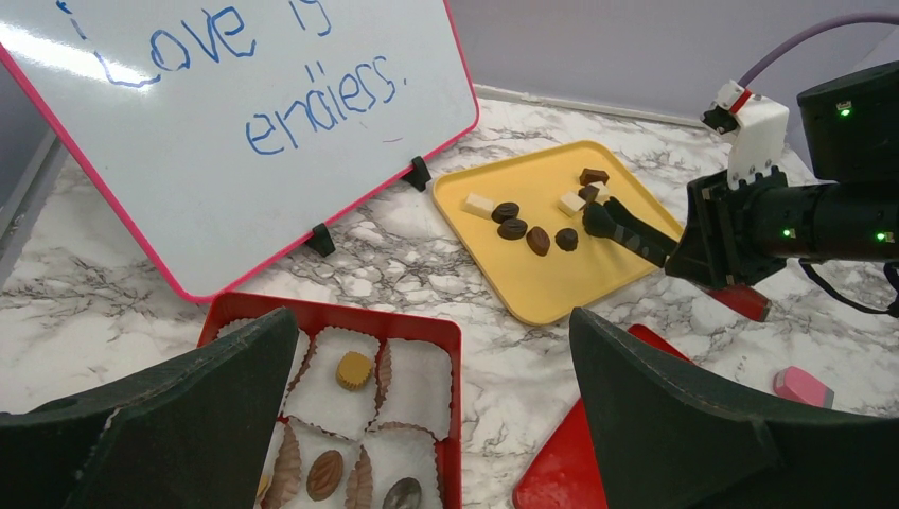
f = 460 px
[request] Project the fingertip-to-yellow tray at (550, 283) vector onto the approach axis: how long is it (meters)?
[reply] 0.231m
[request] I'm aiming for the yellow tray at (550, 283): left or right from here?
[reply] right
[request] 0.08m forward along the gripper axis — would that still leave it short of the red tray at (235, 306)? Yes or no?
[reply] yes
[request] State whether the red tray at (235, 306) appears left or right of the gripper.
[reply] left
